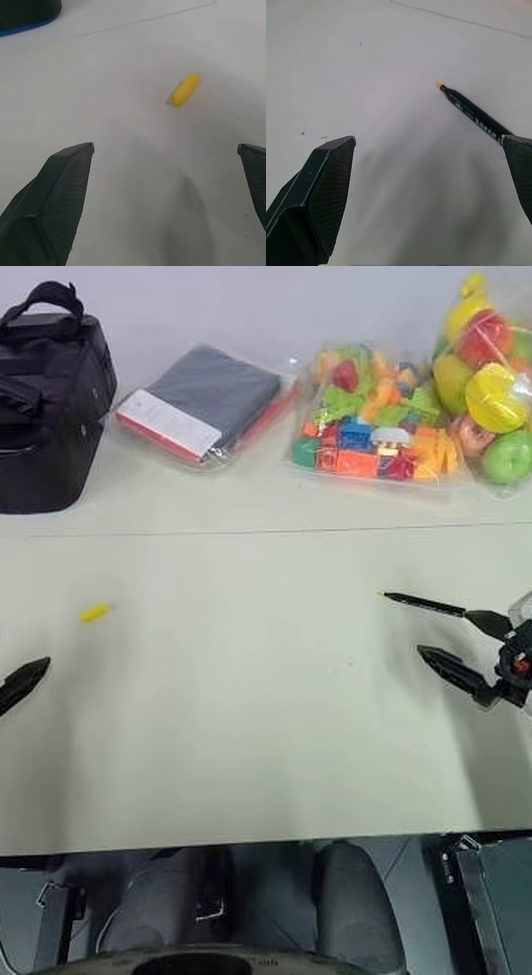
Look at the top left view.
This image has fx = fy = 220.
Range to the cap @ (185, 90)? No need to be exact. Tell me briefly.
Estimated at 0.17 metres.
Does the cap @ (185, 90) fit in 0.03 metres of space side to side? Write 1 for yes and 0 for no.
1
